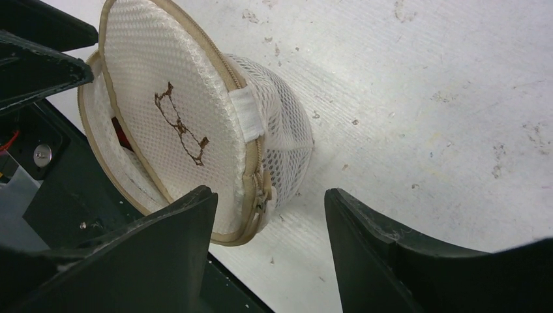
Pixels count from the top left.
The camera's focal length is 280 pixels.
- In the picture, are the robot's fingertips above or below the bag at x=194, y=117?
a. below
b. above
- a. below
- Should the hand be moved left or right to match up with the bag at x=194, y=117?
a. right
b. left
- b. left
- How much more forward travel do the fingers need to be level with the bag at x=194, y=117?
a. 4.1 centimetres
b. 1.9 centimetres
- a. 4.1 centimetres
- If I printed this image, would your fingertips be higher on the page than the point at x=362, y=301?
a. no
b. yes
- b. yes
